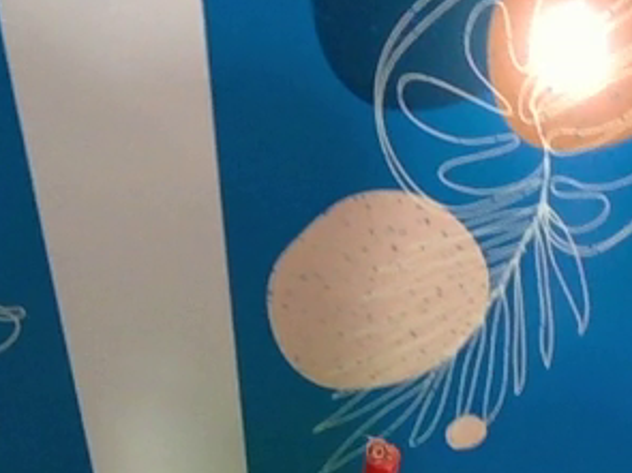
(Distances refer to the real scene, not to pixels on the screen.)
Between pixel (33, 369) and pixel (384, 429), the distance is 11 inches.
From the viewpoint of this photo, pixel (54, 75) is 22 inches away.
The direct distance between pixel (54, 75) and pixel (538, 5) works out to 13 inches.
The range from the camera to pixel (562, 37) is 23 inches.
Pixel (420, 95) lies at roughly 23 inches from the camera.
